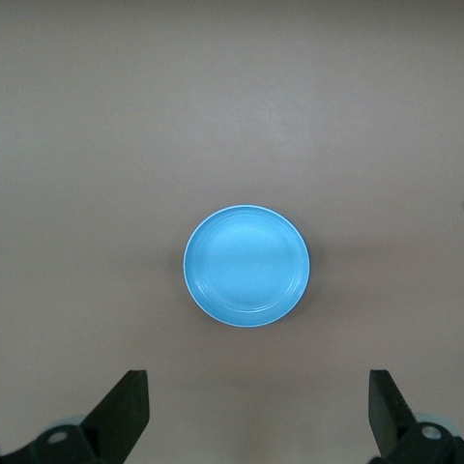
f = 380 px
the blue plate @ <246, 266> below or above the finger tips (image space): above
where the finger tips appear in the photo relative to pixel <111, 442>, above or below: above
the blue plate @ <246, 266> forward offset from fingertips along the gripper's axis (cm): 44.4
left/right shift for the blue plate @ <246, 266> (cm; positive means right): -4.9
